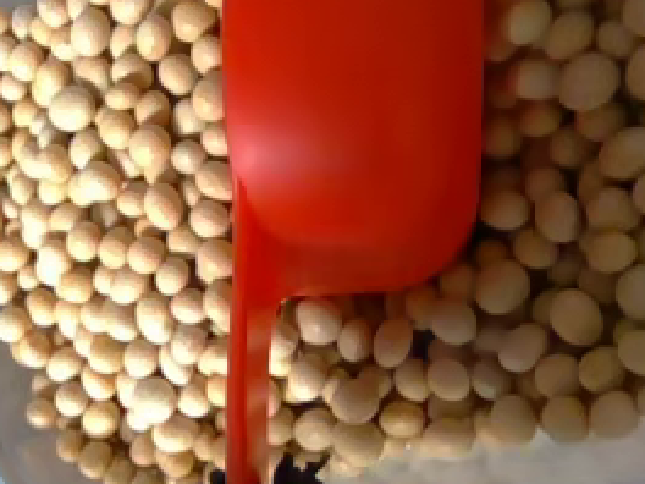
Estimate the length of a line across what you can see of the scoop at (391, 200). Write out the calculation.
Actual size ≈ 2.9 cm
Edge pixels: (235, 200), (477, 200)
Apparent size = 477 - 235 = 242 px
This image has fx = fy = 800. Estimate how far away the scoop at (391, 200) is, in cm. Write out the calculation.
Distance = focal length × actual size / apparent size = 800 × 2.9 / 242 = 9.6 cm
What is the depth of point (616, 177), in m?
0.093
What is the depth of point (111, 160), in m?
0.136
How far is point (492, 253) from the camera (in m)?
0.103
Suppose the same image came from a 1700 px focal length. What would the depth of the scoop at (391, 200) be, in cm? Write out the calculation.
Distance = focal length × actual size / apparent size = 1700 × 2.9 / 242 = 20.4 cm
